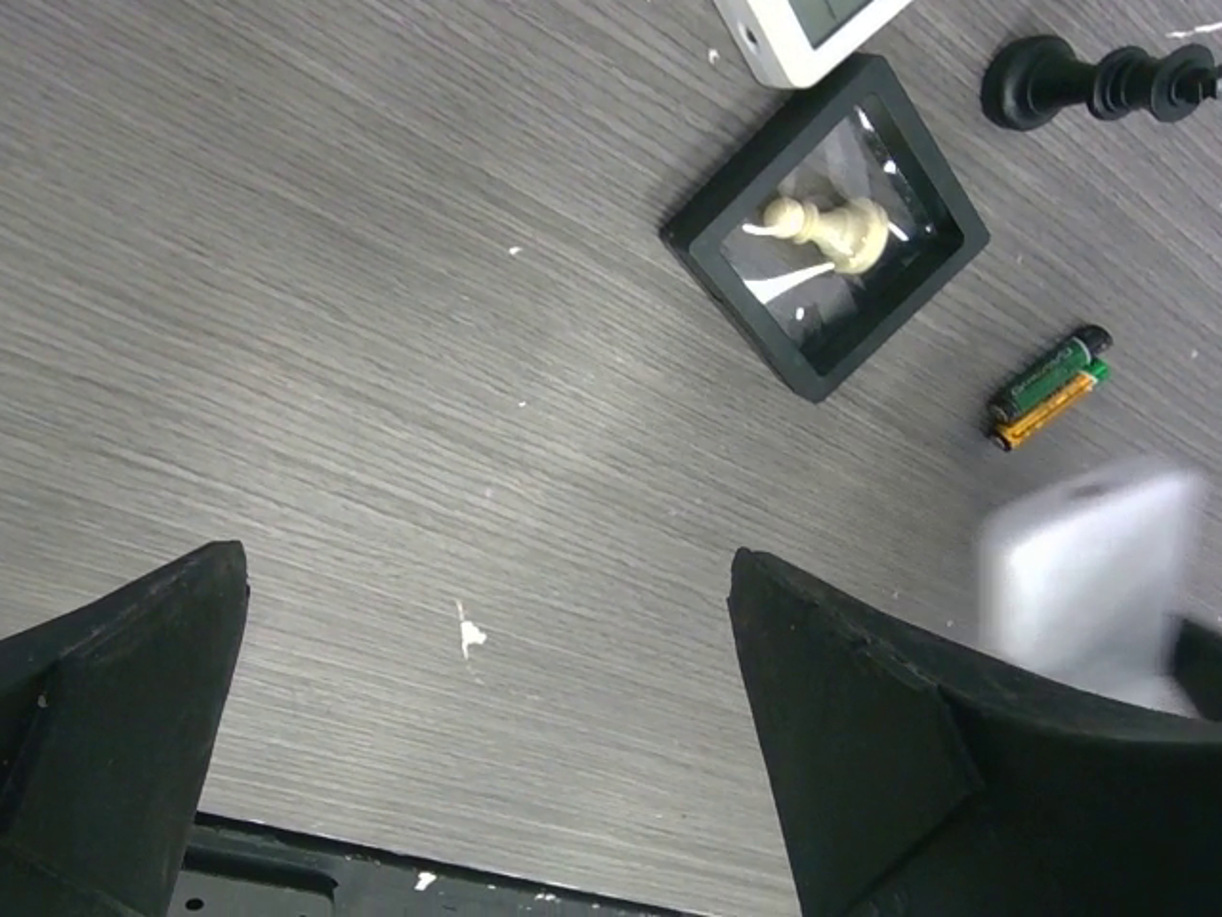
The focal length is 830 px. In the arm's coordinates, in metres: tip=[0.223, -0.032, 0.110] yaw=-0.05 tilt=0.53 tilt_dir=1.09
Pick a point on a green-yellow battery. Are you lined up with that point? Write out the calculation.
Green-yellow battery: pixel (1087, 344)
Going straight down, the gripper lands at: (406, 395)
Gap right in the picture ≈ 0.231 m
Gap up in the picture ≈ 0.004 m
Picture right, in the arm's axes = (cos(yaw), sin(yaw)) = (cos(-0.05), sin(-0.05)) = (0.999, -0.050)
Picture up, in the arm's axes = (-sin(yaw), cos(yaw)) = (0.050, 0.999)
Move = gap right · picture right + gap up · picture up = 0.231 · (0.999, -0.050) + 0.004 · (0.050, 0.999) = (0.231, -0.008) m
Target = tip + move = (0.223, -0.032) + (0.231, -0.008) = (0.454, -0.040) m
Distance to move = √(0.231² + (-0.008)²) = 0.231 m
Lined up (within 0.02 m)? 0.231 ≥ 0.02, so no
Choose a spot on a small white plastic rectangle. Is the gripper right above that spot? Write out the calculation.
Small white plastic rectangle: pixel (789, 62)
Going straight down, the gripper lands at: (406, 395)
Gap right in the picture ≈ 0.096 m
Gap up in the picture ≈ 0.087 m
Picture right, in the arm's axes = (cos(yaw), sin(yaw)) = (cos(-0.05), sin(-0.05)) = (0.999, -0.050)
Picture up, in the arm's axes = (-sin(yaw), cos(yaw)) = (0.050, 0.999)
Move = gap right · picture right + gap up · picture up = 0.096 · (0.999, -0.050) + 0.087 · (0.050, 0.999) = (0.100, 0.082) m
Target = tip + move = (0.223, -0.032) + (0.100, 0.082) = (0.323, 0.050) m
Distance to move = √(0.100² + 0.082²) = 0.129 m
Lined up (within 0.02 m)? 0.129 ≥ 0.02, so no
